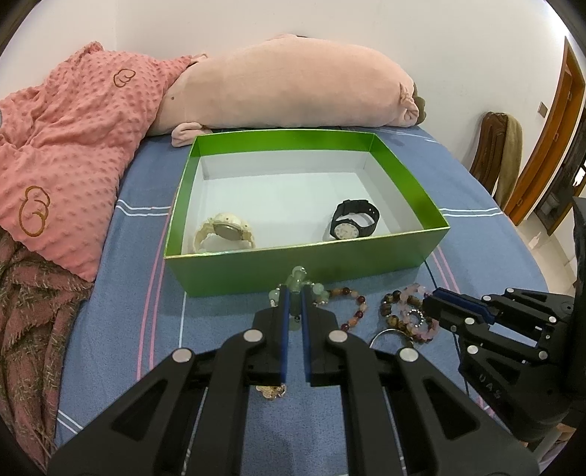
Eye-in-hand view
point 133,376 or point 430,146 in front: Point 133,376
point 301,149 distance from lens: 322 millimetres
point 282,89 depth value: 374 millimetres
